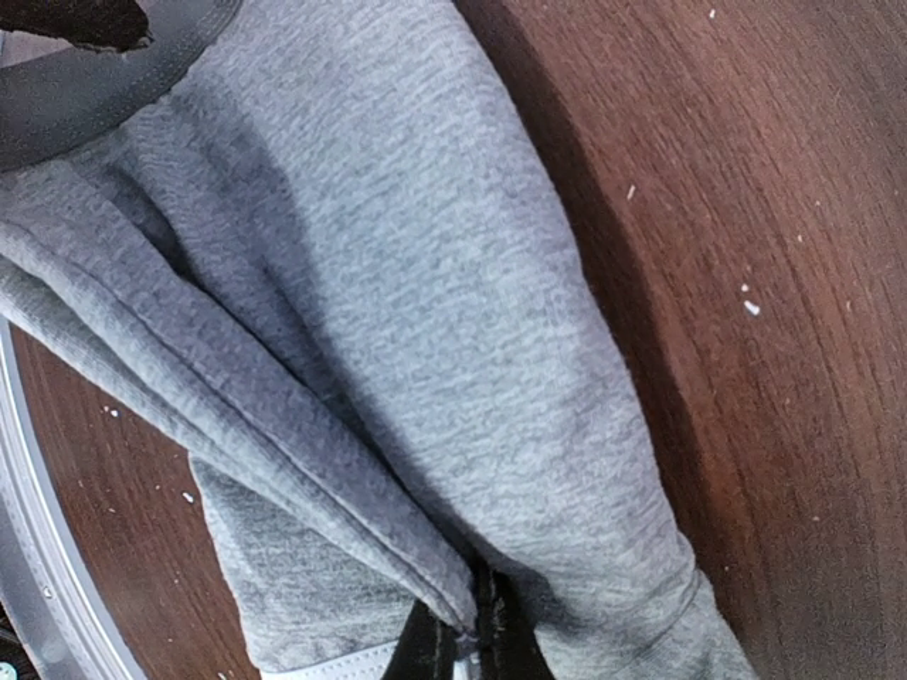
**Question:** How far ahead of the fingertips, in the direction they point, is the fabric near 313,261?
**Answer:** 2.1 cm

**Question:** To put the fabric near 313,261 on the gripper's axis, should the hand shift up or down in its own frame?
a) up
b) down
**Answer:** a)

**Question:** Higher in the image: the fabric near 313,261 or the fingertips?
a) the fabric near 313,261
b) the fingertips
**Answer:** a)

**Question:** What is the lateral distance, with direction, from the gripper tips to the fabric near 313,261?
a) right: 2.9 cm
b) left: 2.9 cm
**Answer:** b)

